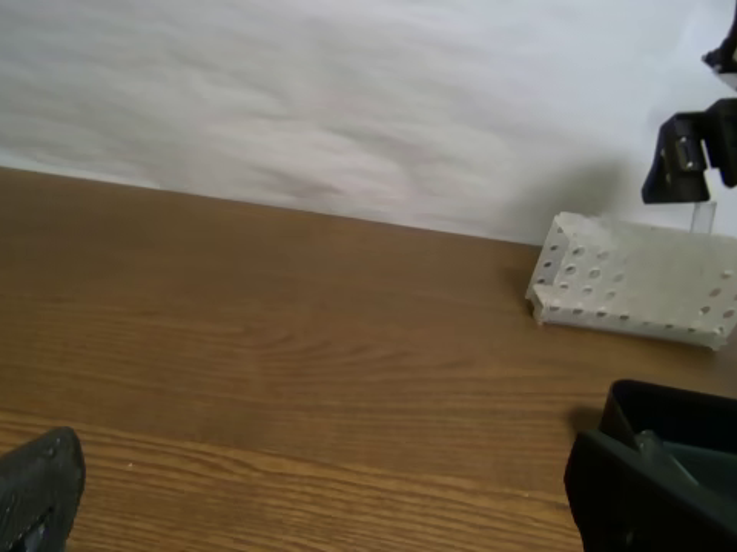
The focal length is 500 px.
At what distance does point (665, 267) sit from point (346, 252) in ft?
0.99

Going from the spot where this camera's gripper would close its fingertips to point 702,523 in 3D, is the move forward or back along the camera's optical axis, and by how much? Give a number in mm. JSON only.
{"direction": "back", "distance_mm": 28}

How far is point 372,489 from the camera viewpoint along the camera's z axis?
11.61 inches

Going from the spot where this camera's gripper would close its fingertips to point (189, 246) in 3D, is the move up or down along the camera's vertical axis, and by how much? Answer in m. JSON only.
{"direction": "up", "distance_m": 0.068}

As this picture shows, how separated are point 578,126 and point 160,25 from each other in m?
0.48

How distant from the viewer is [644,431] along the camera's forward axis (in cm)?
36.6

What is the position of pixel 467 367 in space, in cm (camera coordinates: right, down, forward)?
(8.0, 7.5, 41.5)

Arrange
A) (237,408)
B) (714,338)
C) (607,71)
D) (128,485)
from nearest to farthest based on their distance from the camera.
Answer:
(128,485)
(237,408)
(714,338)
(607,71)

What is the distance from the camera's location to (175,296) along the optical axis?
428 mm

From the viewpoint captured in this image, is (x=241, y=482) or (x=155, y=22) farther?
(x=155, y=22)

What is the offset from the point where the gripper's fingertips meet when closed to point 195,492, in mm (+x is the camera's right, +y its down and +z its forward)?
(-88, 86, 173)

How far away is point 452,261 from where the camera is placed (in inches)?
22.74

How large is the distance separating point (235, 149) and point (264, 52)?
11.8 centimetres

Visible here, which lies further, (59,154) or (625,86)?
(59,154)

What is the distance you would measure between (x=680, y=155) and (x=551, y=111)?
0.21 metres

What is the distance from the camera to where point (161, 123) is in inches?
22.99

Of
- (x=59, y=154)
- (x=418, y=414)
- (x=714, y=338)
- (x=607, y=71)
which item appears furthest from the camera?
(x=59, y=154)

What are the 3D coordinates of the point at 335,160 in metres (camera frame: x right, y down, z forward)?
(-0.041, -0.141, 0.608)

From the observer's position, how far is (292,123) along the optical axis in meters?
0.58

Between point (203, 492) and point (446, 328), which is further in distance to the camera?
point (446, 328)

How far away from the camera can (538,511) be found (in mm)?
305

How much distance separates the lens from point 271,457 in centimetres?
30.0

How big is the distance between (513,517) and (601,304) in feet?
0.85

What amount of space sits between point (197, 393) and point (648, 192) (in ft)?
1.31

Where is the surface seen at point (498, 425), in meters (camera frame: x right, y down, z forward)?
(0.091, 0.106, 0.362)

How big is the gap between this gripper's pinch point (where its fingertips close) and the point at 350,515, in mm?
207

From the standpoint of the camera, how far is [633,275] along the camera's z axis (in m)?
0.47
